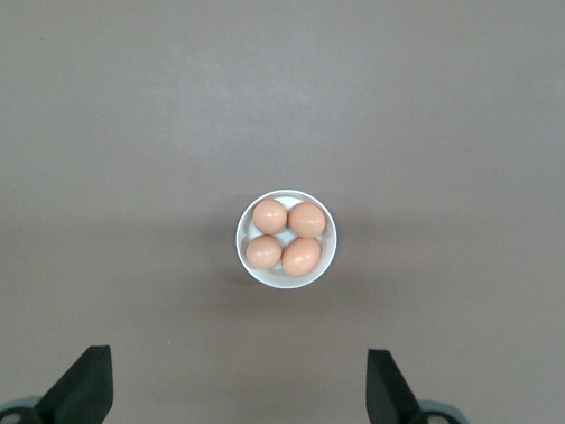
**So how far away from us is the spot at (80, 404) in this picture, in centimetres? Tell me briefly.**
12.4 centimetres from the camera.

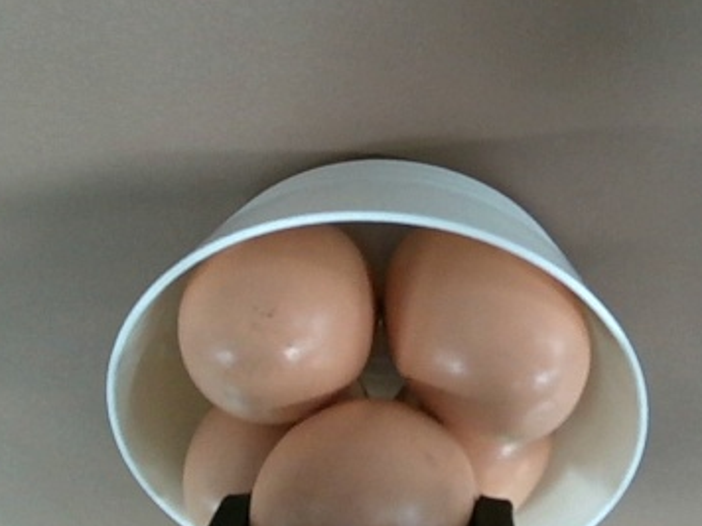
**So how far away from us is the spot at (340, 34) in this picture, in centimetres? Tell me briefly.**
16.7 centimetres from the camera.

